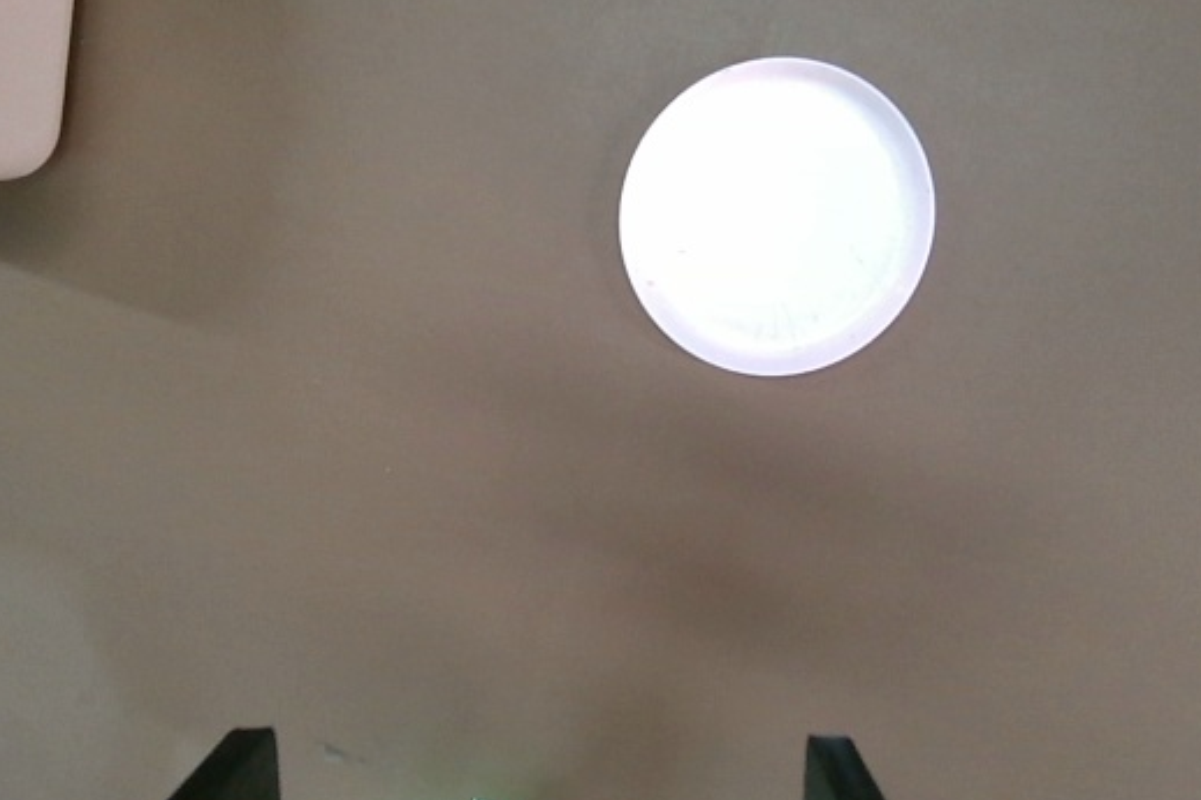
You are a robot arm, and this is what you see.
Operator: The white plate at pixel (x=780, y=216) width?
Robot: roughly 18.7 centimeters
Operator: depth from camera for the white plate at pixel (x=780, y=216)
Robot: roughly 54.4 centimeters
